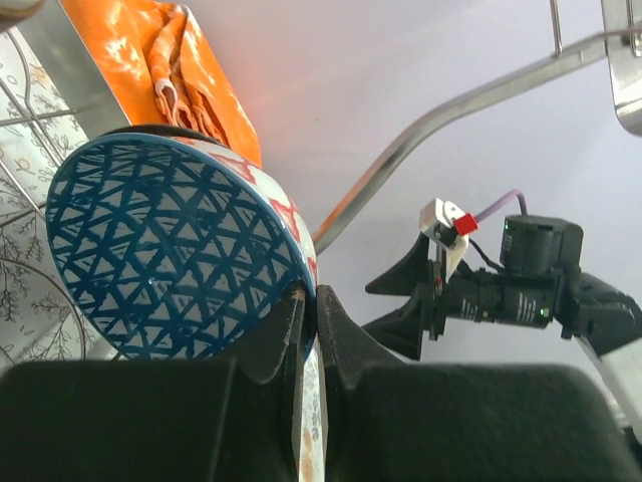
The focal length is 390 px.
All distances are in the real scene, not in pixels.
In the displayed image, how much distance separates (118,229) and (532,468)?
0.178 metres

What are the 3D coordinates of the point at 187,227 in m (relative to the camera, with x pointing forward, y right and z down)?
(0.180, -0.058, -0.008)

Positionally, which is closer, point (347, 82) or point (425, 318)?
point (425, 318)

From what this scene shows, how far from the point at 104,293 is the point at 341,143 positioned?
0.482 meters

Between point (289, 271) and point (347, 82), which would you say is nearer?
point (289, 271)

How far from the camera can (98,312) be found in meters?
0.180

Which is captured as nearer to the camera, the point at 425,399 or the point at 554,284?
the point at 425,399

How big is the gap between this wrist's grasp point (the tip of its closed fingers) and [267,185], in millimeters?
43

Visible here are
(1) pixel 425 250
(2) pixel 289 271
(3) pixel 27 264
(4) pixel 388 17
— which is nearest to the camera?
(2) pixel 289 271

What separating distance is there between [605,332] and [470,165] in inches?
12.02

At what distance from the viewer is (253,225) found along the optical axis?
0.174m

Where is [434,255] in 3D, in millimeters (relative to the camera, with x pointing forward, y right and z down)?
(482, 149, 13)

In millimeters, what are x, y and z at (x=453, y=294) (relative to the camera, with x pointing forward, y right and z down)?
(425, 152, 54)

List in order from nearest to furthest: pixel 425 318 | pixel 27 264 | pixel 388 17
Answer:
pixel 27 264, pixel 425 318, pixel 388 17

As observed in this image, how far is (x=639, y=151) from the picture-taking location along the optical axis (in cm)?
56.8

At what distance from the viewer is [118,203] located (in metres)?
0.166

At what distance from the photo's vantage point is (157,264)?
0.603ft

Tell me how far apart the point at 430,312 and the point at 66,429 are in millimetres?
405

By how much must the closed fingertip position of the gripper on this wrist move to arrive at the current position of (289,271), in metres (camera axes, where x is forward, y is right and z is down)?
(0.023, -0.009, -0.006)

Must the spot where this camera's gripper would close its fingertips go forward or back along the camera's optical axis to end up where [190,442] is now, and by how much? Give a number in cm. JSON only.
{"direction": "back", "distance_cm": 11.6}

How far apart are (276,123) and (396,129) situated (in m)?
0.182

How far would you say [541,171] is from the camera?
0.599 meters

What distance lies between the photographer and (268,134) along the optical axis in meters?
0.604

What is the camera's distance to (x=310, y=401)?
23.09 inches

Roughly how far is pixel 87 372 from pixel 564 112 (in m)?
0.686

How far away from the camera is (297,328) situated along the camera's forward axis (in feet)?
0.341

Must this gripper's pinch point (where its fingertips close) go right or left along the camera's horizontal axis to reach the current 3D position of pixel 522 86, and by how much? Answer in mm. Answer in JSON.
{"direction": "right", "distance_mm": 120}
